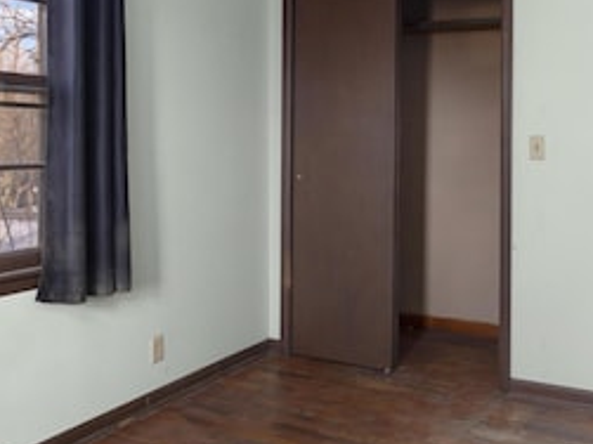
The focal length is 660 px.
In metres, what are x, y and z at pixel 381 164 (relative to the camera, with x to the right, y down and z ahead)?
(0.45, -0.30, 3.36)

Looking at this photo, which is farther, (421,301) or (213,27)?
(421,301)

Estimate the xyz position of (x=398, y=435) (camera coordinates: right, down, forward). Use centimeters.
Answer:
(43, 85, 275)

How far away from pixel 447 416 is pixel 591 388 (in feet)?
2.21

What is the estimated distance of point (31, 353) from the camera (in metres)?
2.67

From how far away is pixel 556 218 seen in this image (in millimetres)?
2911

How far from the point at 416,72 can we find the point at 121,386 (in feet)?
7.97

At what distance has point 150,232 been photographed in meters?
3.09

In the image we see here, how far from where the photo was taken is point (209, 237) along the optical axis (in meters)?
3.41

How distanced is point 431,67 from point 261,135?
3.91ft

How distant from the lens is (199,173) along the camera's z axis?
10.9 feet

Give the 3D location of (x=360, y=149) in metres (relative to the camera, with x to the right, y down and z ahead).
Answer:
(0.35, -0.38, 3.42)

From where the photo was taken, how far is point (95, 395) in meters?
2.92

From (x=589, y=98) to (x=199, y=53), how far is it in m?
1.85

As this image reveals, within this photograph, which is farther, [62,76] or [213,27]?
[213,27]

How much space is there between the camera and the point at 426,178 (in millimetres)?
4160

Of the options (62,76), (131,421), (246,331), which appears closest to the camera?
(62,76)

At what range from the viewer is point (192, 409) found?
3.14 m

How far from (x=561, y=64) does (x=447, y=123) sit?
4.11 feet

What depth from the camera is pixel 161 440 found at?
285 cm

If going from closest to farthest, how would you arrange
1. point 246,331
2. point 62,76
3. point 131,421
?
1. point 62,76
2. point 131,421
3. point 246,331

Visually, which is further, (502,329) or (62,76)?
(502,329)

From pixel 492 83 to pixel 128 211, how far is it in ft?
7.32
